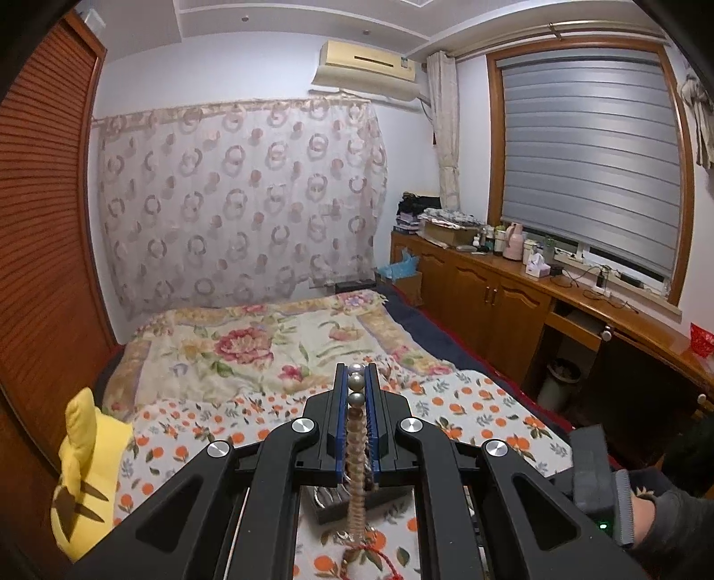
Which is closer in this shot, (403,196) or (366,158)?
(366,158)

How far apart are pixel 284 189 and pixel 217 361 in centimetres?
142.2

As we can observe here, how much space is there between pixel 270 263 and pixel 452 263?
135.7 centimetres

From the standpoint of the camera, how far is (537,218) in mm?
1557

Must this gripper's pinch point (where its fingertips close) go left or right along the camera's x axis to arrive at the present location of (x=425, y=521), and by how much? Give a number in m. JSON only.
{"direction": "right", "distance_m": 0.017}

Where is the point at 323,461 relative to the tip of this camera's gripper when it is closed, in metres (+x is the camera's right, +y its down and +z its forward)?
(-0.009, 0.011, -0.061)

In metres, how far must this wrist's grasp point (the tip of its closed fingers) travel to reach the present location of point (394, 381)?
0.748

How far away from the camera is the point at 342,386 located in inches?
4.15

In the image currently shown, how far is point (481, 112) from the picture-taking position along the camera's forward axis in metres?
1.637

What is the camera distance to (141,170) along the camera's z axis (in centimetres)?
133.7

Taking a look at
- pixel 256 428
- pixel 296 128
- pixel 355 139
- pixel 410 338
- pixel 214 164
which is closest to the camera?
pixel 256 428

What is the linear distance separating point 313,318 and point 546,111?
2.079 meters

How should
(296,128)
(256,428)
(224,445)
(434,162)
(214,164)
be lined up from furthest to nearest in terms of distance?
(434,162) > (296,128) > (214,164) > (256,428) > (224,445)

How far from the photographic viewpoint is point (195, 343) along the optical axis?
1.051 m

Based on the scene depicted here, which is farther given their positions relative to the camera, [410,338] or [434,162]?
[434,162]

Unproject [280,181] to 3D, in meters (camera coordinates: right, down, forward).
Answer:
(-0.569, -0.911, 1.851)

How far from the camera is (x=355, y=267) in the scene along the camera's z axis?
2340 mm

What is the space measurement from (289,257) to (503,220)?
1707 millimetres

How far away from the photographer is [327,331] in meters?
1.241

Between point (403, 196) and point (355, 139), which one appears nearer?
point (355, 139)

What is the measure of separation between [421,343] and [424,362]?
0.504ft

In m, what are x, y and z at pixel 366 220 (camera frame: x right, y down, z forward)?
(0.082, -0.695, 2.219)

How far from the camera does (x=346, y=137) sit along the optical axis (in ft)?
6.220

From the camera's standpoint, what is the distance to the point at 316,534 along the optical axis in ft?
0.763

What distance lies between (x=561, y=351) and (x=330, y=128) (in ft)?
7.611

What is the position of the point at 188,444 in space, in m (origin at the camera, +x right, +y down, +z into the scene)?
(-0.260, 0.218, 0.325)

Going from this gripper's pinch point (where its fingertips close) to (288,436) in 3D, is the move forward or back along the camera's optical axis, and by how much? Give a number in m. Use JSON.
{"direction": "back", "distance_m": 0.056}
